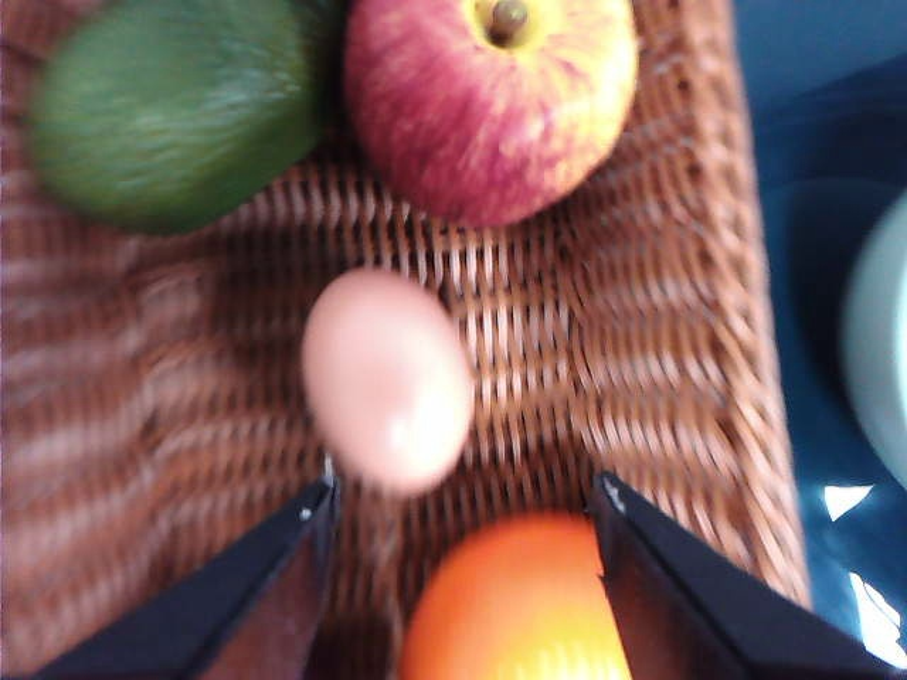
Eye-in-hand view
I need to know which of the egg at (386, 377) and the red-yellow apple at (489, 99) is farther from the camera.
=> The egg.
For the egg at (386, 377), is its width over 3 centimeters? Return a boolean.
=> True
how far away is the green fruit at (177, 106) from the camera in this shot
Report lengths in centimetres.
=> Roughly 13.8 centimeters.
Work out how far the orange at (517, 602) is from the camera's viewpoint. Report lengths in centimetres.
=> Roughly 15.0 centimeters.
